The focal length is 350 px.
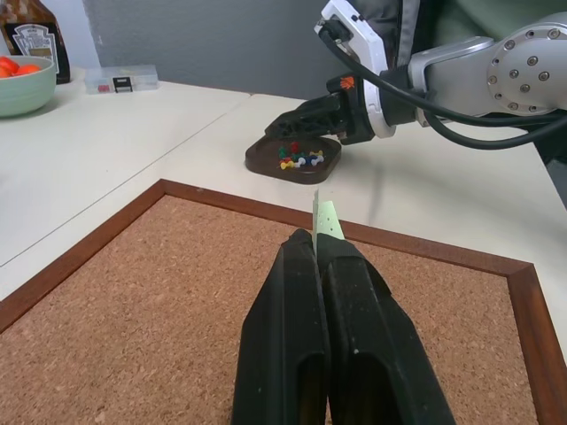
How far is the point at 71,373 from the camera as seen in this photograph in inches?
6.79

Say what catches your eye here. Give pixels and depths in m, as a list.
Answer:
- cork board (133, 336): 0.191 m

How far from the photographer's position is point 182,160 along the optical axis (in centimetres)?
39.0

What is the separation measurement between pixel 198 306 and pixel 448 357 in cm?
14.3

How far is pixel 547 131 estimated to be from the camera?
223mm

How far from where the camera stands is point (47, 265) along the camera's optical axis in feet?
0.803

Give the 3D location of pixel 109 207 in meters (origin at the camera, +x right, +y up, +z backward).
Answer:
(-0.154, 0.005, -0.310)

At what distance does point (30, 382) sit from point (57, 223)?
0.155 m

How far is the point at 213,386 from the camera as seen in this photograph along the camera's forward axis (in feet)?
0.557

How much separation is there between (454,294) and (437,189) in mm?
147

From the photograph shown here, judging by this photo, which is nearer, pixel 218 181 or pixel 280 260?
pixel 280 260

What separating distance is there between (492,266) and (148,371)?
228mm

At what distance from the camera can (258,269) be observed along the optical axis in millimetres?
239

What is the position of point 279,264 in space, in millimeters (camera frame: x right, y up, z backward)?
(-1, -11, -76)

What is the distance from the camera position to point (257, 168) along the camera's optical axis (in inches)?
14.37

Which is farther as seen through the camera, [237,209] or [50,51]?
[50,51]

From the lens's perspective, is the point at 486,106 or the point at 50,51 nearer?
the point at 486,106

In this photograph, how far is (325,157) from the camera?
0.373 m
